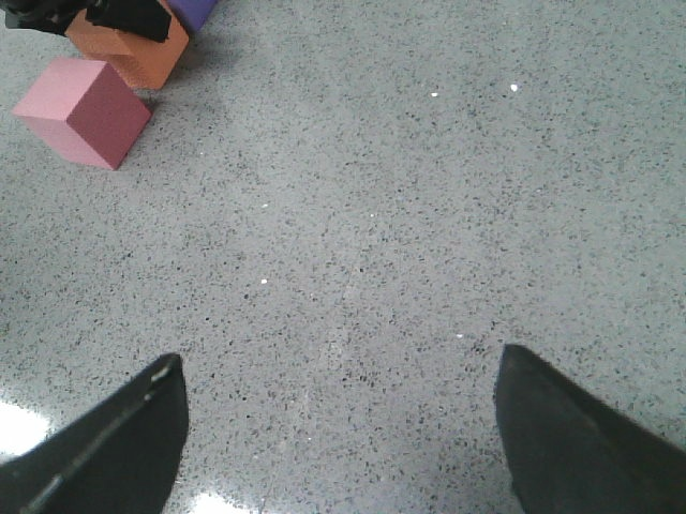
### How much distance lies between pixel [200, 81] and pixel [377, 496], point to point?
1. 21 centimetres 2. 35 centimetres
2. 35 centimetres

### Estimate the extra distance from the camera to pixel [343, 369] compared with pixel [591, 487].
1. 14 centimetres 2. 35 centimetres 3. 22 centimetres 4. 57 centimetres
3. 22 centimetres

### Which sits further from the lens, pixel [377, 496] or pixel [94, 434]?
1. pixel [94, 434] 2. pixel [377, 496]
2. pixel [377, 496]

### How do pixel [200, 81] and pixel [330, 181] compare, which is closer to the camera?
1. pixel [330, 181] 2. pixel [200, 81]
1. pixel [330, 181]

